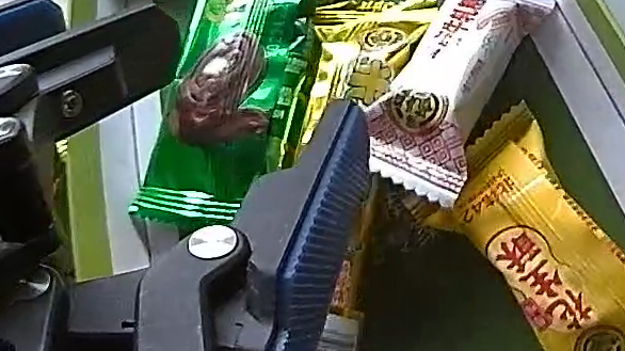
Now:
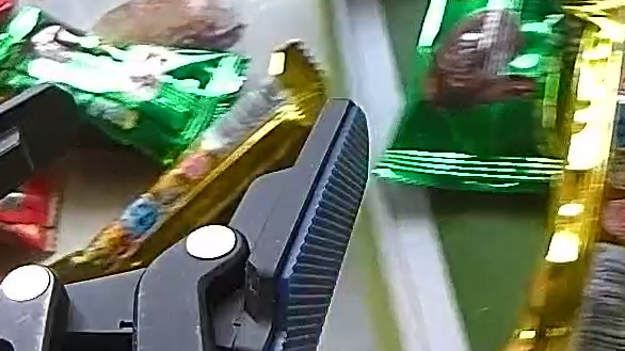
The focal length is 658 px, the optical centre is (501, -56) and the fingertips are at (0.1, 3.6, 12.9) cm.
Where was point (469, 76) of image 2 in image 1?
[210, 110]
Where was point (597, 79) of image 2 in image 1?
[317, 118]
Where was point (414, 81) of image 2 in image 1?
[167, 114]
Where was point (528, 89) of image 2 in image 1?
[261, 125]
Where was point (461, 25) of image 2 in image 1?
[208, 51]
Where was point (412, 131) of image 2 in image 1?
[162, 168]
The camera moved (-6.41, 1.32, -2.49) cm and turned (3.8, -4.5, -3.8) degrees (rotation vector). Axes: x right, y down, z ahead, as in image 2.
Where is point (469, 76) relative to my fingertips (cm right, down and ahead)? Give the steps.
Same point in image 1: (210, 110)
Lens distortion: too large to triangulate
Estimated depth ≈ 20.0 cm
Right of the camera = (x - centre x) * depth / focal length = (469 - 501) * 20.0 / 658 = -1.0 cm
Down from the camera = (y - centre y) * depth / focal length = (76 - (-56)) * 20.0 / 658 = 4.0 cm
Offset = (right, down, depth) - fingertips = (-1.0, 4.0, 20.0) - (0.1, 3.6, 12.9) = (-1.1, 0.4, 7.1) cm
Between the fingers? no
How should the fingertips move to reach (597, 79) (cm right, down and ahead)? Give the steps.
Same point in image 1: (317, 118)
Lens distortion: significant, but it mostly cancels in the depth
With the camera's turn undone = (317, 118) rotated by (-3.8, 4.5, 3.8) degrees = (356, 151)
Disparity in x = 356 - 597 = -241 px
Pixels from centre = 356 - 501 = -145 px
Depth = (focal length * move right - pixels from centre * move ahead) / disparity = (658 * (-6.41) - (-145) * (-2.49)) / (-241) = (-4217.78 - 361.05) / (-241) = -4578.83 / (-241) = 19.0 cm
Right of the camera = (x - centre x) * depth / focal length = (597 - 501) * 19.0 / 658 = 2.8 cm
Down from the camera = (y - centre y) * depth / focal length = (79 - (-56)) * 19.0 / 658 = 3.9 cm
Offset = (right, down, depth) - fingertips = (2.8, 3.9, 19.0) - (0.1, 3.6, 12.9) = (2.7, 0.3, 6.1) cm
Between the fingers? no
